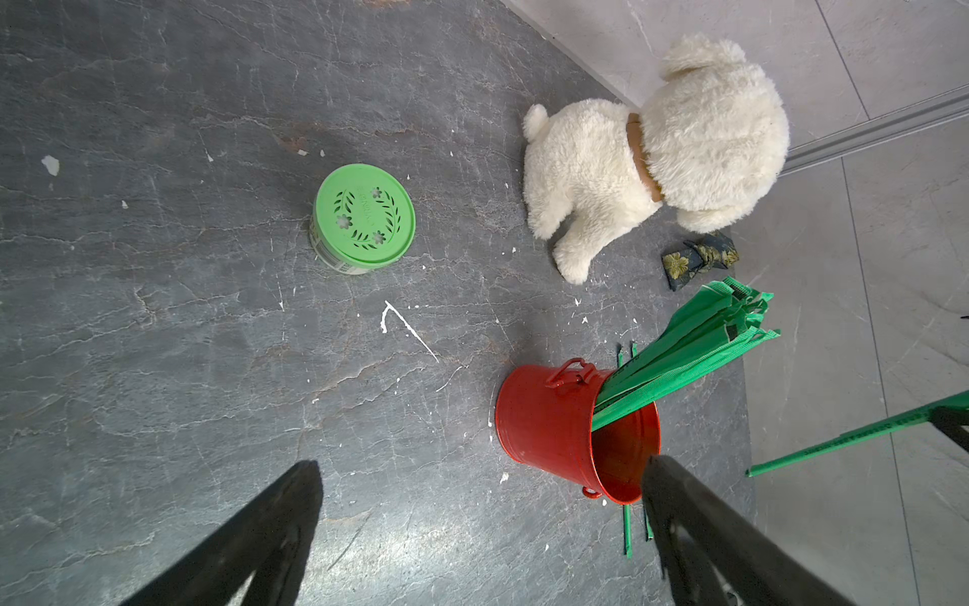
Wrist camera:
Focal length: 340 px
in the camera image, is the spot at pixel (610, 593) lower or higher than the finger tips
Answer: Lower.
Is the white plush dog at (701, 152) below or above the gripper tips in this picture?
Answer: Above.
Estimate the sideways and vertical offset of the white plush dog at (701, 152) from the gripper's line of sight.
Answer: Right 7.1 inches and up 2.2 inches.
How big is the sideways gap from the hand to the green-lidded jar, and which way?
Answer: Left 3.2 inches.
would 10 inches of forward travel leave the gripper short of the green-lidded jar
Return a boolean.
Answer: False
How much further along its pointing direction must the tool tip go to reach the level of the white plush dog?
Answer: About 9.3 inches.
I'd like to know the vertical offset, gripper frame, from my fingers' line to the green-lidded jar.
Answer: Up 0.8 inches.
